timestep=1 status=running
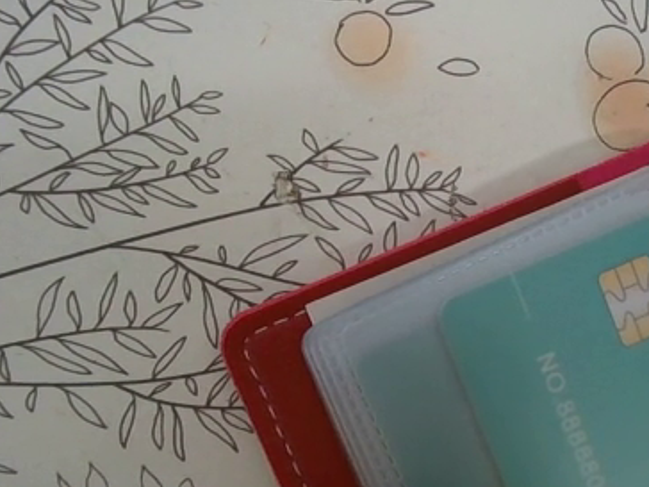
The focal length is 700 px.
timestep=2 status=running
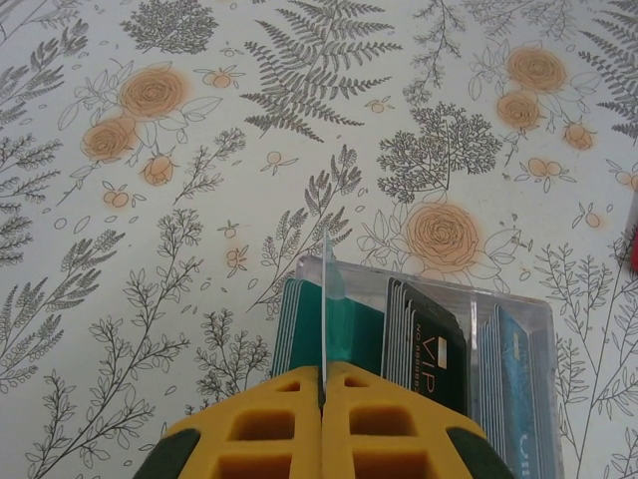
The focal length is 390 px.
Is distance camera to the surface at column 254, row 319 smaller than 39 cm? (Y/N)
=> Y
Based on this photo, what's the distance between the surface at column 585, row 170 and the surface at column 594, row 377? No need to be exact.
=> 12 cm
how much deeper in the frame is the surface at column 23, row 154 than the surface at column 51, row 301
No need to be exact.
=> 3 cm
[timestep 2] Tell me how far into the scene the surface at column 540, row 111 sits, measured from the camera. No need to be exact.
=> 25 cm
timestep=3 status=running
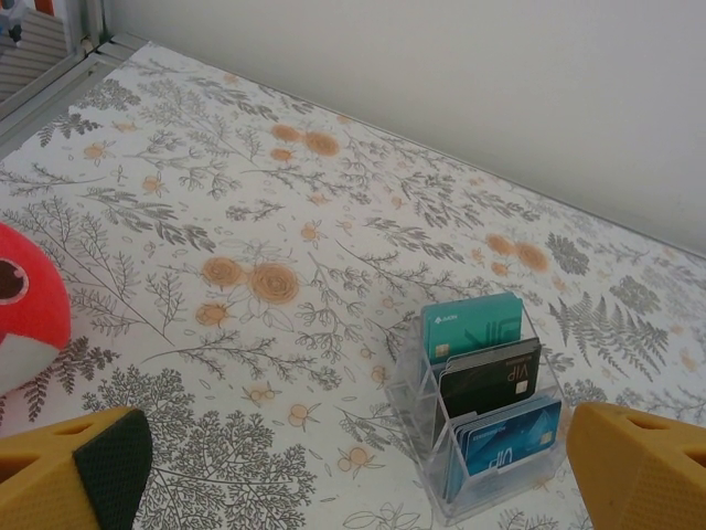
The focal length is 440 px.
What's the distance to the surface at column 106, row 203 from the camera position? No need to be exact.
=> 34 cm
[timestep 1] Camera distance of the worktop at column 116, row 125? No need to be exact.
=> 10 cm
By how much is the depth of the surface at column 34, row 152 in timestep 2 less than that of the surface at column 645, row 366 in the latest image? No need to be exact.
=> 21 cm
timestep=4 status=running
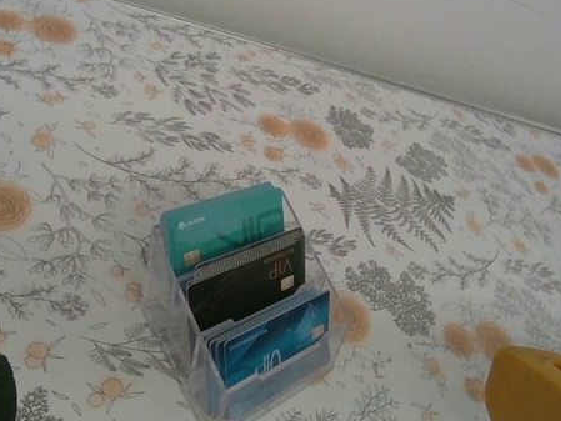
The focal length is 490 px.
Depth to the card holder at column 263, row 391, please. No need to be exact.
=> 30 cm
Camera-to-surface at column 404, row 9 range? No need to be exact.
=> 61 cm
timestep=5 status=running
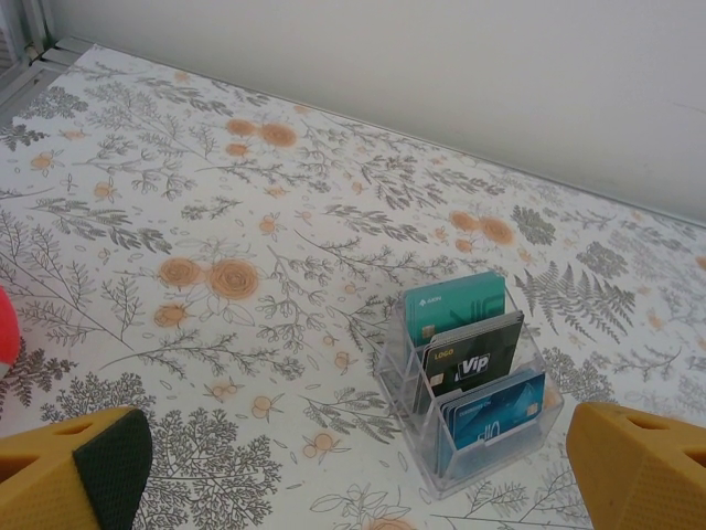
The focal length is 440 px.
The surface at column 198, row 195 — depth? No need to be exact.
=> 39 cm
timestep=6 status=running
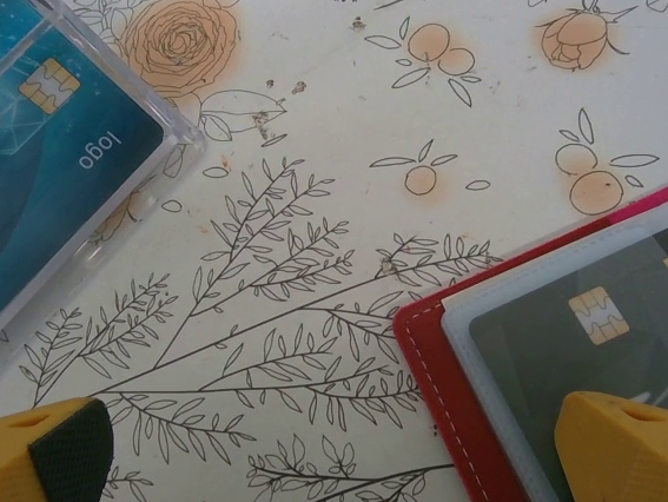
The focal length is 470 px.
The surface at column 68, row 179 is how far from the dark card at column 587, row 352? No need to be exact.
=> 13 cm
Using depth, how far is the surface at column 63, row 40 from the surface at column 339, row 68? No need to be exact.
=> 7 cm
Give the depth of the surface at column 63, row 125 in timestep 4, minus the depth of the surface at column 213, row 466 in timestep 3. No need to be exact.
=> 12 cm
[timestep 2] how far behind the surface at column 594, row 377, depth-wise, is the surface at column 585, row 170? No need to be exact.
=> 5 cm
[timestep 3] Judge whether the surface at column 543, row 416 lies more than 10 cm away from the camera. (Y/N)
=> Y
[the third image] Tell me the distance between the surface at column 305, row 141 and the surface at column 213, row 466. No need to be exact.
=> 34 cm
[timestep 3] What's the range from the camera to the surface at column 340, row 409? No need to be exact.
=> 30 cm
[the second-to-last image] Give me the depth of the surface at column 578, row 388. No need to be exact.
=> 38 cm
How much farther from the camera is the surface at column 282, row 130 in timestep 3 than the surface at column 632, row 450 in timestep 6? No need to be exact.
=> 40 cm
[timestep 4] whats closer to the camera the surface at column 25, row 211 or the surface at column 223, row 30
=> the surface at column 25, row 211
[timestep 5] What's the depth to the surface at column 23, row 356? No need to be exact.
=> 27 cm
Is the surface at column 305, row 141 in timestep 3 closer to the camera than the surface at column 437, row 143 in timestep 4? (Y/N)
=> Y
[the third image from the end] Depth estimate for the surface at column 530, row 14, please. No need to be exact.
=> 64 cm
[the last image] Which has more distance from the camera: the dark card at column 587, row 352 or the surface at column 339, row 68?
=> the surface at column 339, row 68
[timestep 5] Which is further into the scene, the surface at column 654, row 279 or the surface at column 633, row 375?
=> the surface at column 654, row 279
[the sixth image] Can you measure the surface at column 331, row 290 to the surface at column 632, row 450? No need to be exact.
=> 7 cm
